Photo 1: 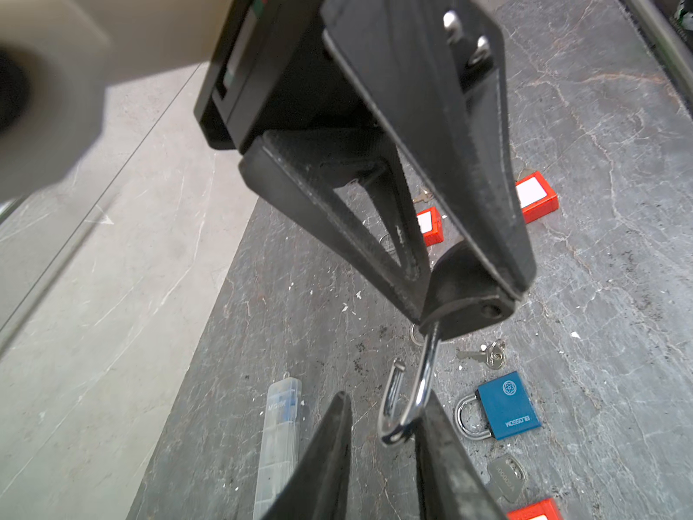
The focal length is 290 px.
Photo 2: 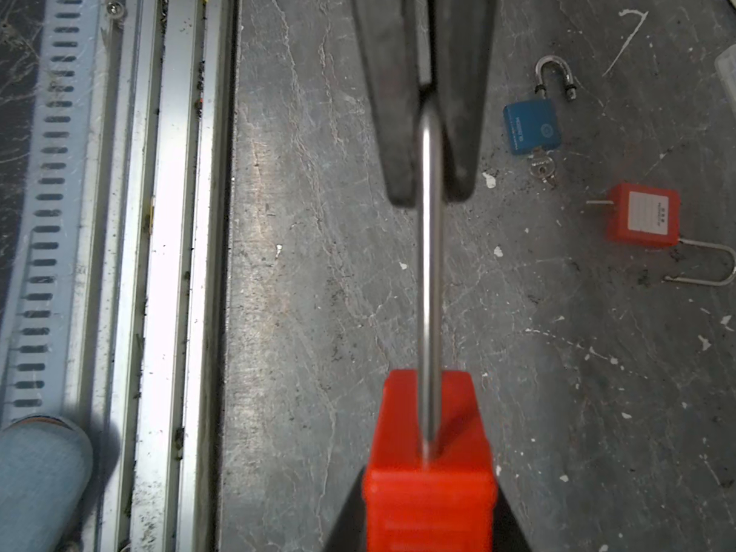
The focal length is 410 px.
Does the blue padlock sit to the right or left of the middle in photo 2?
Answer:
right
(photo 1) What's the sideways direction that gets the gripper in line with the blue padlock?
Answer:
right
